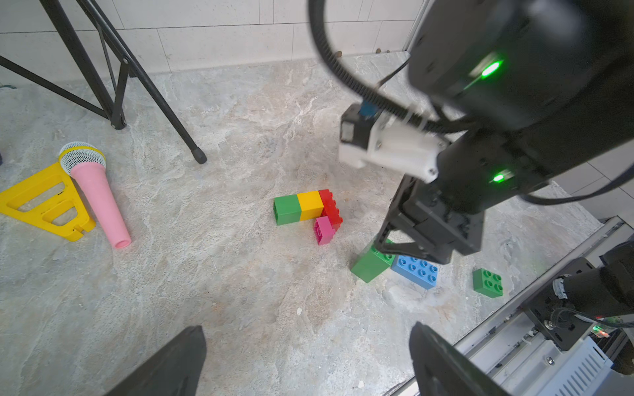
Prompt: How far are you from the pink brick at 323,230? Measure from the fingertips.
Response: 9.4 in

Prompt: Which is closer, the pink microphone or the red brick at 330,206, to the gripper fingertips?
Response: the red brick

Prompt: From the wrist camera view, how far is the green end brick at 286,210 from the fingertips?
Response: 9.9 in

Prompt: Give me the depth of the yellow triangle.
Response: 12.1 in

Prompt: can u tell if the yellow triangle is left or right of gripper
Response: left

Prompt: Distance from the end of the fingers to the yellow brick at 310,206, please.
Response: 10.2 in

